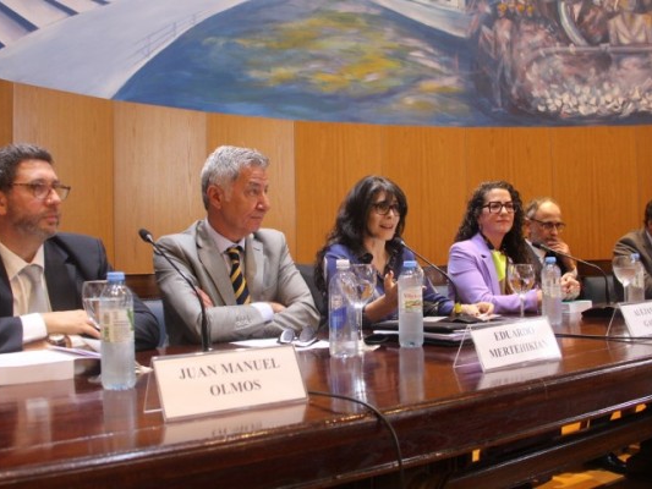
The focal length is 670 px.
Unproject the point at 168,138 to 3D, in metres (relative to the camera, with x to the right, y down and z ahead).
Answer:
(-1.10, -0.74, 4.68)

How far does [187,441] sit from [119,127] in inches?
159

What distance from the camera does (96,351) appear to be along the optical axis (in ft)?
4.71

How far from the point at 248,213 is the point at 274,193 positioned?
2916mm

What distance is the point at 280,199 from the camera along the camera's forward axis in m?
5.13

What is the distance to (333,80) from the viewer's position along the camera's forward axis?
569cm

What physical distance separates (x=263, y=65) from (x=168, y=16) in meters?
0.82

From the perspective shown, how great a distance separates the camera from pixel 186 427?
0.82m

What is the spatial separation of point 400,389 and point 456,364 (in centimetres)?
28

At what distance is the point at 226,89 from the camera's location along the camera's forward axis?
5228 millimetres

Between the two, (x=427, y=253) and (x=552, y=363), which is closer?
(x=552, y=363)

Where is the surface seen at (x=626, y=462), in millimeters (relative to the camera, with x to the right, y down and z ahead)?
(1100, 798, 2448)

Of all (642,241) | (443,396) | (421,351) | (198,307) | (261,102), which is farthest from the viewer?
(261,102)

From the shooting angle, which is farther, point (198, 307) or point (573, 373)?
point (198, 307)

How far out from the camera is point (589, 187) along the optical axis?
595 centimetres

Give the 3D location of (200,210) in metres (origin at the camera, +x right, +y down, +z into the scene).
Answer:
(-0.89, -0.24, 4.77)

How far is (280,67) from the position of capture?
18.0 ft

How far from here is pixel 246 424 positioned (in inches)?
32.3

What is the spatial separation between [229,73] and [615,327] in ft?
13.1

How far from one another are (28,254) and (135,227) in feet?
8.27

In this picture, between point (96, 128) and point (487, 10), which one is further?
point (487, 10)

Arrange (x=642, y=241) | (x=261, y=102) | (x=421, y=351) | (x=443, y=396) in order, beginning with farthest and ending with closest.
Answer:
(x=261, y=102) > (x=642, y=241) > (x=421, y=351) > (x=443, y=396)

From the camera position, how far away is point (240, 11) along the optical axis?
17.5 ft
